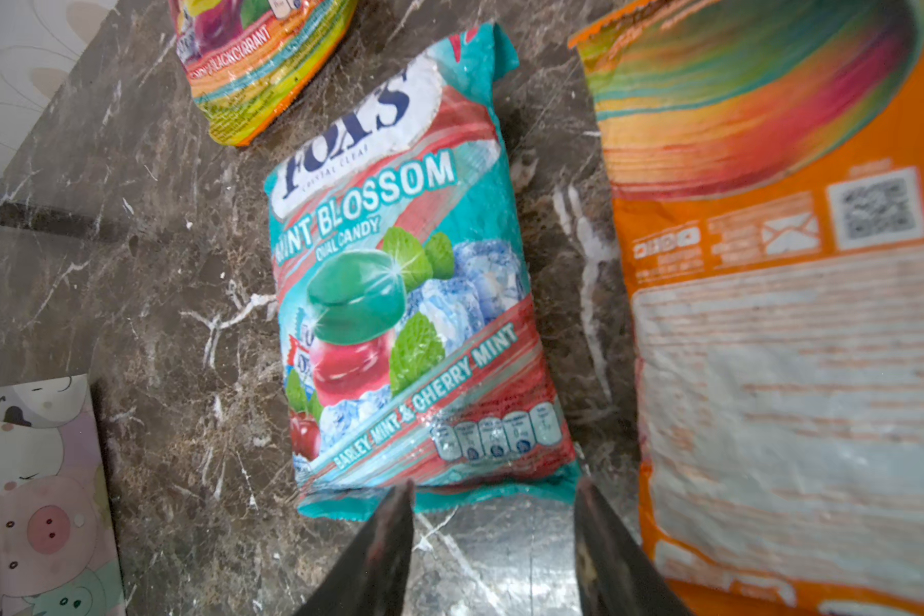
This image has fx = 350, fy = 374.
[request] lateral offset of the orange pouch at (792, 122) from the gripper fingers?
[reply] 61 mm right
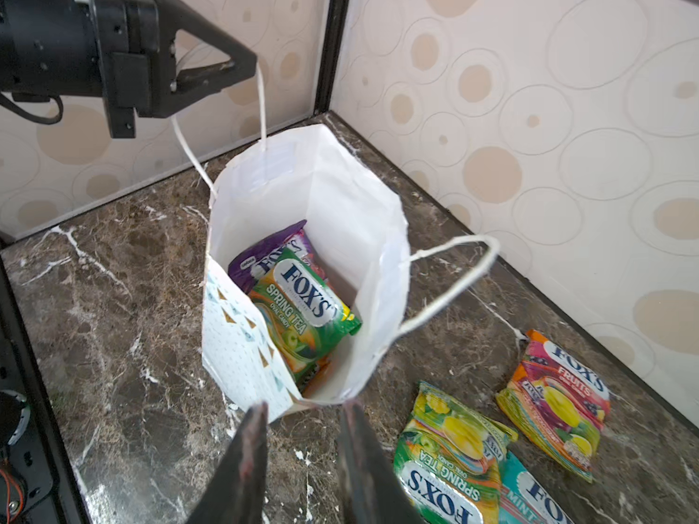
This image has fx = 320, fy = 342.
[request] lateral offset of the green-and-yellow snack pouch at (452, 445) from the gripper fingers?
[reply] 186 mm right
